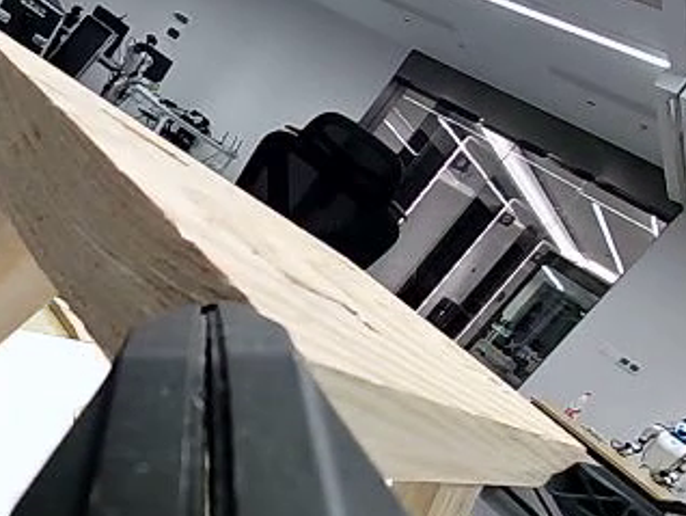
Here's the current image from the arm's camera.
(1) Please report the distance between the lens and the point at (195, 236).
Solution: 118mm
(2) Camera-to-point at (113, 381) range?
Solution: 70mm
(3) Depth order question: does the point at (281, 368) come after the point at (76, 132) going away from the camera? Return a boolean.
Solution: False
(4) I want to know how far the point at (50, 89) is from the camera.
Solution: 151mm
(5) If I'm looking through this camera, how far away is the point at (104, 199)?
Solution: 125mm
